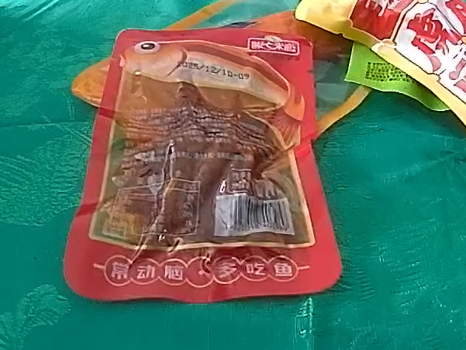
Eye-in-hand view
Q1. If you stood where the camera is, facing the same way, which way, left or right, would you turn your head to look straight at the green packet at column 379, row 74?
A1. right

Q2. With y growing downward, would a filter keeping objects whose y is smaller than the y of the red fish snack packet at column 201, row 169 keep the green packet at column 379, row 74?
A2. yes

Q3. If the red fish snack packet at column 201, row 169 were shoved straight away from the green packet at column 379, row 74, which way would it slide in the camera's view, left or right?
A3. left

